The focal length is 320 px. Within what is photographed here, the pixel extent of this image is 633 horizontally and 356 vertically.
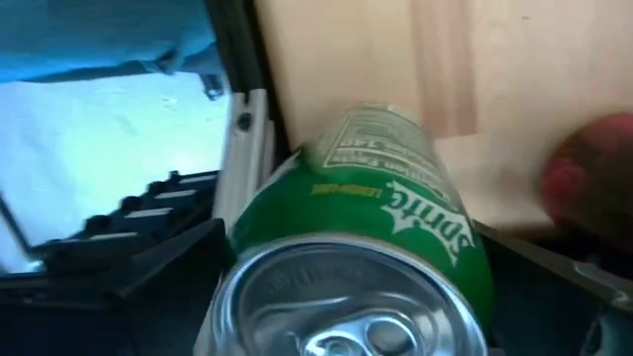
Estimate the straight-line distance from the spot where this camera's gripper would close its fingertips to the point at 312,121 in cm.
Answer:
7.8

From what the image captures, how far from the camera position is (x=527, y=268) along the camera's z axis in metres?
0.077

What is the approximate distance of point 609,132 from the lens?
0.136m

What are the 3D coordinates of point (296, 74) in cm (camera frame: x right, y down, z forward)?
(-1.0, -5.2, 16.3)

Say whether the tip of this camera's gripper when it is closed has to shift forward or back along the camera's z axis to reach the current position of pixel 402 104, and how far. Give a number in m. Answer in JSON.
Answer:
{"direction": "forward", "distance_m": 0.047}

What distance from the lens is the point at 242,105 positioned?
0.164 m

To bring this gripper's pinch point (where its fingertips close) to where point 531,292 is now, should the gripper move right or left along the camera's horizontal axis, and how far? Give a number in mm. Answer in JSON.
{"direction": "right", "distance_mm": 42}

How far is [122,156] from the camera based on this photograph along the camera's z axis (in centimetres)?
115.5

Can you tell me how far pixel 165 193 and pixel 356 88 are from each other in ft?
0.815

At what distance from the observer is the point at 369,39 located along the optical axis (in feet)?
0.490

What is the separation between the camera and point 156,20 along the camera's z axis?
0.316m

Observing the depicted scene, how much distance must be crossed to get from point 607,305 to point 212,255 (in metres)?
0.089

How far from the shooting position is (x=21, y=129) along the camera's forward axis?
121.2cm

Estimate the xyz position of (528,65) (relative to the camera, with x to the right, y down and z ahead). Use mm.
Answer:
(94, -49, 139)

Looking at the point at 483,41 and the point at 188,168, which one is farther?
the point at 188,168

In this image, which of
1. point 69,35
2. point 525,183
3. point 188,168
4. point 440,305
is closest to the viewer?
point 440,305

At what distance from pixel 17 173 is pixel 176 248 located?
1.707 meters

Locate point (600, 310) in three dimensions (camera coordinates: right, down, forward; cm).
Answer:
(5.4, 2.5, 6.0)

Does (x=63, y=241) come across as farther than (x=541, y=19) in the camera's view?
Yes

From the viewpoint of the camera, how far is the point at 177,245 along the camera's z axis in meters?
0.078

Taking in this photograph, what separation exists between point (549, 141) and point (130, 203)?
332 mm

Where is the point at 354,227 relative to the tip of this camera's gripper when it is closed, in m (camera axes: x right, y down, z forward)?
(-0.002, -0.007, -0.038)

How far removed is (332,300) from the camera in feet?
0.251

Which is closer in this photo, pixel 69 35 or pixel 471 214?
pixel 471 214

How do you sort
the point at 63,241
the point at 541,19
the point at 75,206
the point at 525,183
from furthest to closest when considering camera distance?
1. the point at 75,206
2. the point at 63,241
3. the point at 525,183
4. the point at 541,19
